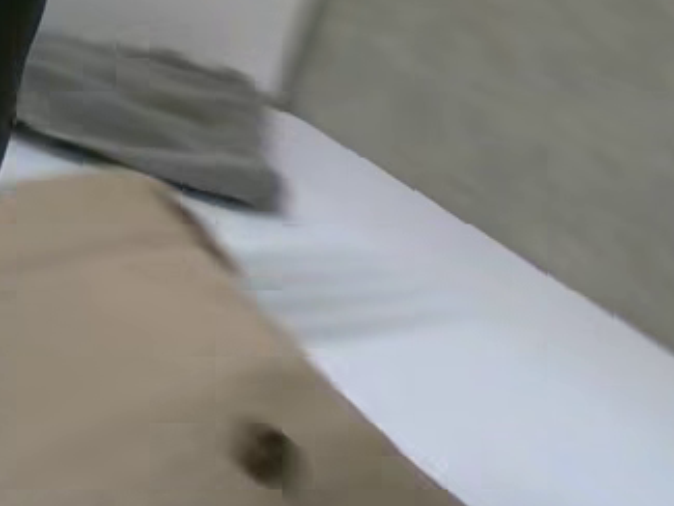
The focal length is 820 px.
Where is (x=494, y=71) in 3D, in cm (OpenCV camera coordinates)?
(16.0, -18.4, 80.7)

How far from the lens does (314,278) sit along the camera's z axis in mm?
555

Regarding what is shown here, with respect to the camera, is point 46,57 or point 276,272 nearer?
point 276,272

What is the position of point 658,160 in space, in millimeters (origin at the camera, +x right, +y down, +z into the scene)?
(282, -80, 693)

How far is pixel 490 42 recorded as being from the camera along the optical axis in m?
0.808

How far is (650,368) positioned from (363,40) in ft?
1.630

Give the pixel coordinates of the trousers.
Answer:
(23,463)

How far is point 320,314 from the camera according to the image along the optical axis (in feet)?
1.678

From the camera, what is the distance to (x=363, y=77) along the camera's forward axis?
931mm

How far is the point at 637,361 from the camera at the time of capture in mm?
638

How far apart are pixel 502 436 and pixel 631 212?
1.123 feet

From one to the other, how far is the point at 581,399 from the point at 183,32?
0.583 m

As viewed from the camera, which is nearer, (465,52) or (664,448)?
(664,448)

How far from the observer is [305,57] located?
3.259 ft

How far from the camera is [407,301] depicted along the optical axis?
576 mm

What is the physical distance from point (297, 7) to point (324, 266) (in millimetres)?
481

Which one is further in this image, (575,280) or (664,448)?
(575,280)

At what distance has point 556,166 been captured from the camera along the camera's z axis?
76.2 cm

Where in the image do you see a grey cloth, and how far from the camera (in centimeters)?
(146,121), 62.5 centimeters
